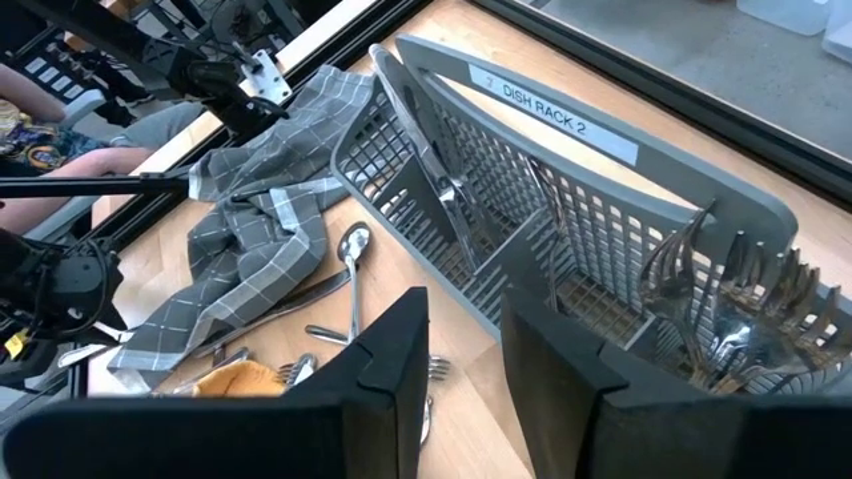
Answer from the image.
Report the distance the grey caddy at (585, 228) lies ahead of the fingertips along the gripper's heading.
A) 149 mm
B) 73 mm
A) 149 mm
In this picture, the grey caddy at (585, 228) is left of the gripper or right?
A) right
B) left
A) right
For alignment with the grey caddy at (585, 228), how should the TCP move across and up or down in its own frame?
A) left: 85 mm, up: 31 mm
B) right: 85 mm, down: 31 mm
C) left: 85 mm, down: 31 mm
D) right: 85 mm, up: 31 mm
B) right: 85 mm, down: 31 mm
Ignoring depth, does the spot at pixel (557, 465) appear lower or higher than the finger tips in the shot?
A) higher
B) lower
B) lower
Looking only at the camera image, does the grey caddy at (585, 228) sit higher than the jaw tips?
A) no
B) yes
B) yes
